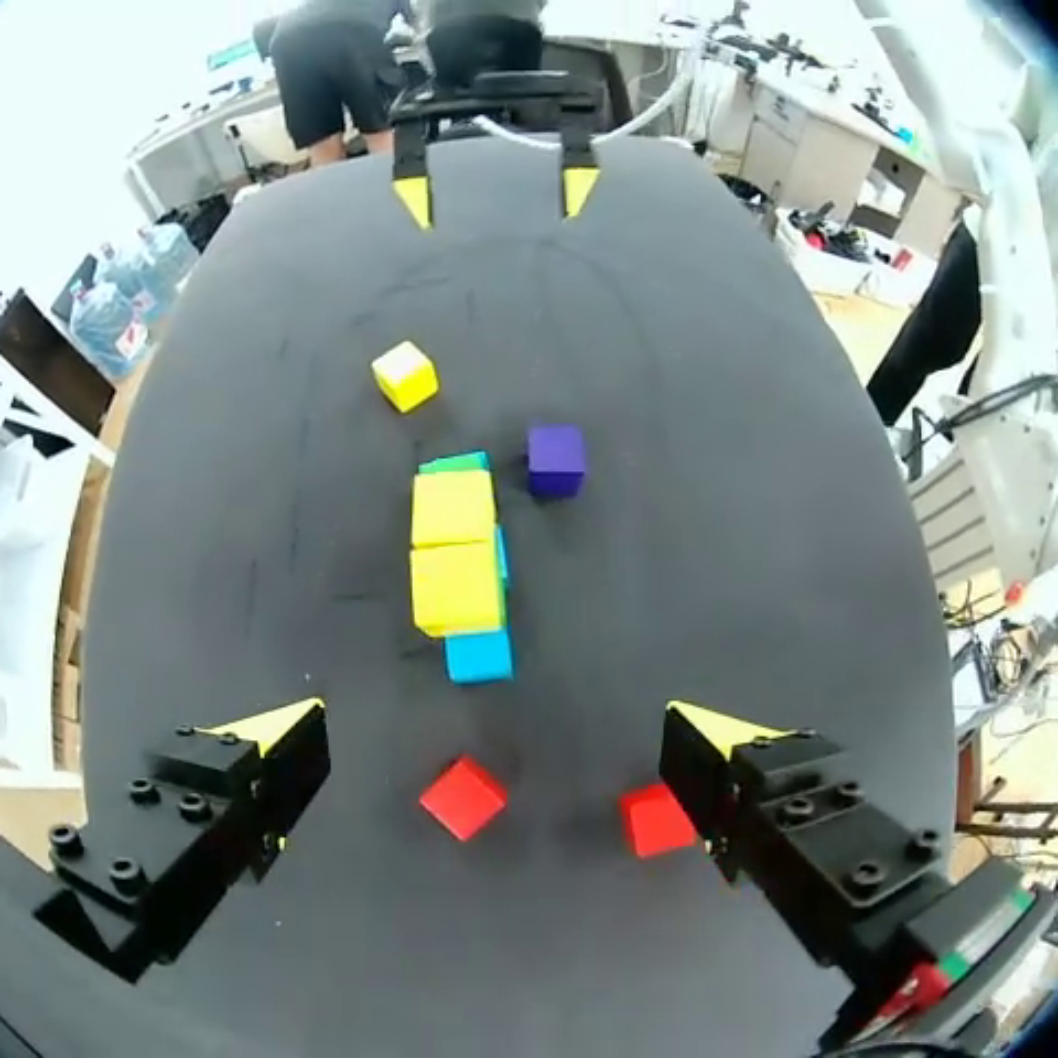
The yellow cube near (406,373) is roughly 36 mm across.
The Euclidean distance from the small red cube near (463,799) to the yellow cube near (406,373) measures 251 mm.
